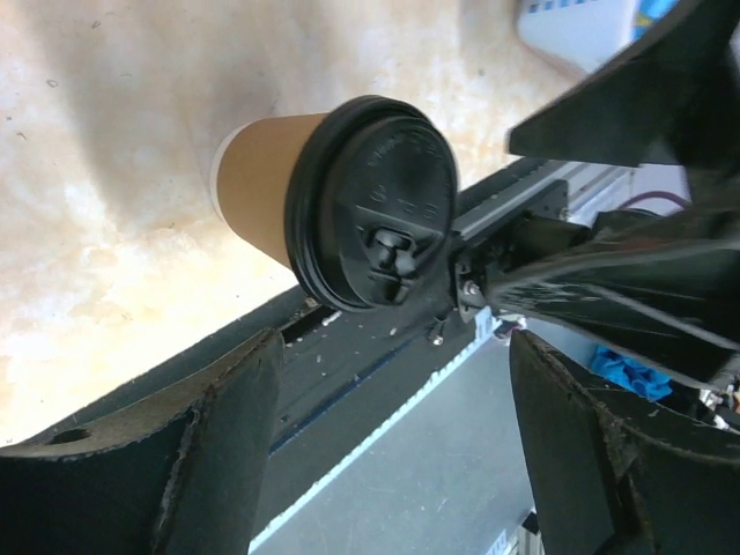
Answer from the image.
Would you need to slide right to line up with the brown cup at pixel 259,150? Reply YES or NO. NO
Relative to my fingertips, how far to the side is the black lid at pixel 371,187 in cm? left 0.9
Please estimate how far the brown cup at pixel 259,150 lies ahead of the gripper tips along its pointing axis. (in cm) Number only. 9.4
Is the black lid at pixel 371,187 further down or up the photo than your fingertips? up
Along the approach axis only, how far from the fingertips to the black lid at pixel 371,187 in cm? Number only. 6.3
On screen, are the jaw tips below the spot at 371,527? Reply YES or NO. NO
